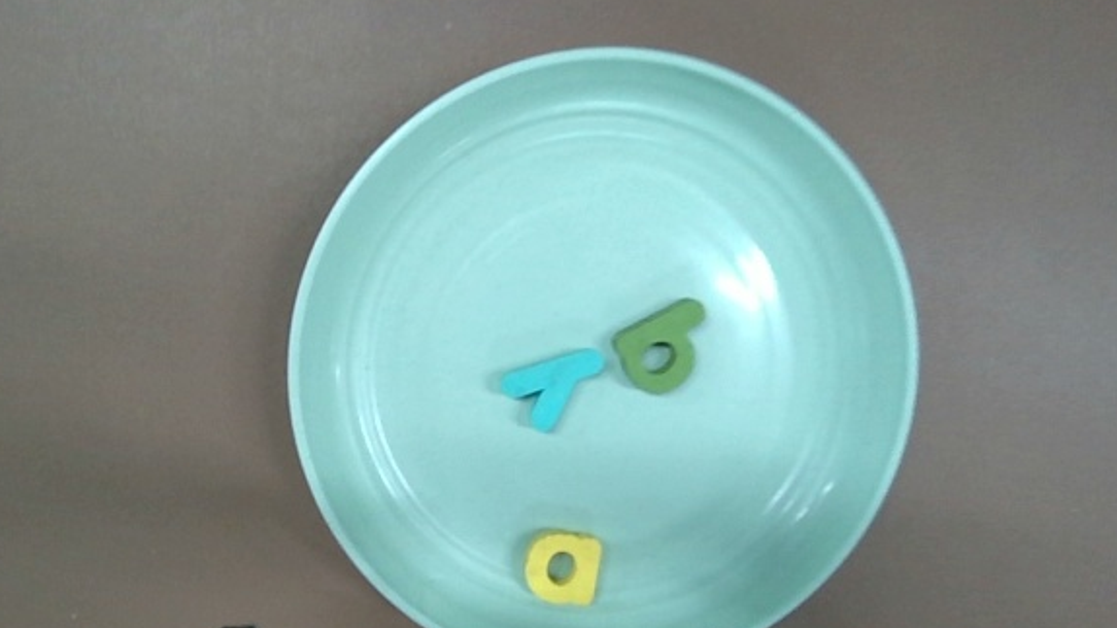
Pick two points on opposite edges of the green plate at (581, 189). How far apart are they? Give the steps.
Physical size ~ 19.6 cm
Edge pixels: (290, 363), (915, 363)
Size in the image = 915 - 290 = 625 px
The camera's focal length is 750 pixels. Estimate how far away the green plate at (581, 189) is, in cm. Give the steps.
Depth = focal length * physical size / size in the image = 750 * 19.6 / 625 = 23.5 cm
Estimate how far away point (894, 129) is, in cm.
25.5
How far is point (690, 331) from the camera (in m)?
0.255
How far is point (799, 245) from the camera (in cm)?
24.7
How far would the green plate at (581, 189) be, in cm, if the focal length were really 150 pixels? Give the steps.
Depth = focal length * physical size / size in the image = 150 * 19.6 / 625 = 4.7 cm
